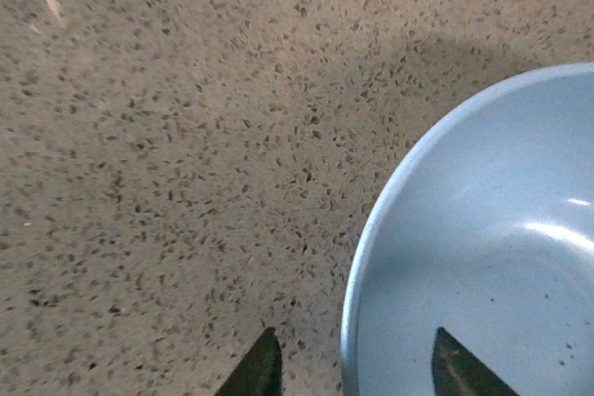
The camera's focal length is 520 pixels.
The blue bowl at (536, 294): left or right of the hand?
right
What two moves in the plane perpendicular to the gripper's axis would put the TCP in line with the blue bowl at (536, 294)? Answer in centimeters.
right by 6.3 and down by 2.4
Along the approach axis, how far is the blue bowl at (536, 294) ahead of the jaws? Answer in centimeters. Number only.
4.9
